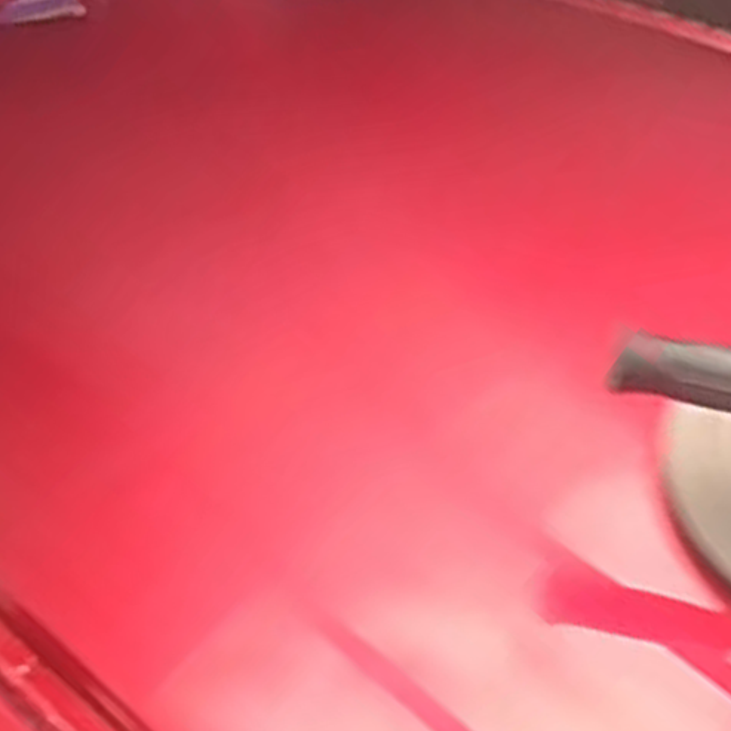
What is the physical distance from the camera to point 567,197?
4.303 feet

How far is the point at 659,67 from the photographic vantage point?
1.288m

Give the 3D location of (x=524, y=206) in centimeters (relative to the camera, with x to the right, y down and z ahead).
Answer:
(17.5, -17.5, 131.6)

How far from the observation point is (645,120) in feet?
4.272

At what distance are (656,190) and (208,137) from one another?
496 mm

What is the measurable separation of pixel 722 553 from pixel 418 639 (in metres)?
0.185

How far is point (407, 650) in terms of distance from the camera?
0.566 meters

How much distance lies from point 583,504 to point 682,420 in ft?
0.258

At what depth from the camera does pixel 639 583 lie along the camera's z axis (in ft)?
2.308

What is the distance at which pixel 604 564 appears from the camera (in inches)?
27.53

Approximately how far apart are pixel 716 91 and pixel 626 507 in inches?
27.16

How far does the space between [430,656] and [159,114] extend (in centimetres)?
89.6

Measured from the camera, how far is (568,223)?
1.293 m

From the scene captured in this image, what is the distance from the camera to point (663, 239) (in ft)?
4.133

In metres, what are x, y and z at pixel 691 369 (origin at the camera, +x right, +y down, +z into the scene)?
(0.157, 0.002, 0.577)

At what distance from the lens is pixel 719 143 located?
123.8 cm

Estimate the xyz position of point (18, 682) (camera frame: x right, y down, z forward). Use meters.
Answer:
(-0.170, 0.156, 0.574)

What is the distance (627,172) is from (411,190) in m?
0.240
